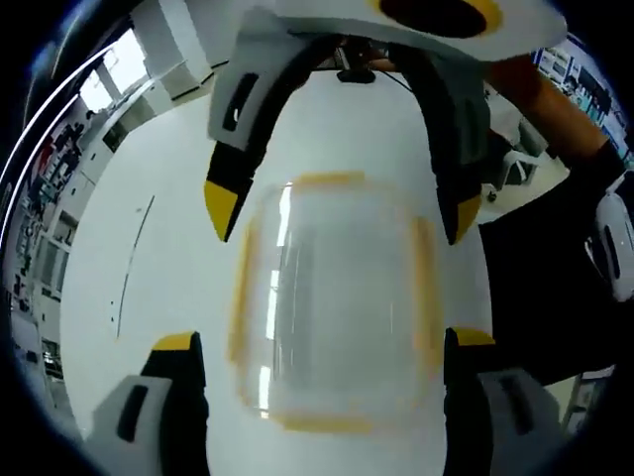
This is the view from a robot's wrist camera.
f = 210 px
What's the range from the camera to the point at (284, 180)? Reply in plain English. Maybe 0.286 meters.
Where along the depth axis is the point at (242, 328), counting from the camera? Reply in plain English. Somewhere near 0.205 meters.
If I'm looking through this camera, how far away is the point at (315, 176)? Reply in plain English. The depth is 0.284 meters.
